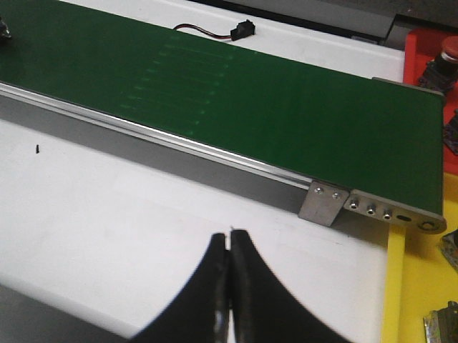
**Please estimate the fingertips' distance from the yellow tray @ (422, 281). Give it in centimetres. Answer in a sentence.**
The yellow tray @ (422, 281) is located 28.9 centimetres from the end effector's fingertips.

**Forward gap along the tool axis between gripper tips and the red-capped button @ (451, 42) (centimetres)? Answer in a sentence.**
The red-capped button @ (451, 42) lies ahead of the gripper tips, along the gripper axis, by 34.4 centimetres.

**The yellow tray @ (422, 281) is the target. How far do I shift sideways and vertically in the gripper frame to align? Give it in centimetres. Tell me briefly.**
Shift 17.7 centimetres to the right and 14.8 centimetres down.

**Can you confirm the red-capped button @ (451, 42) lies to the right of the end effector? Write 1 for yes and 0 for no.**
1

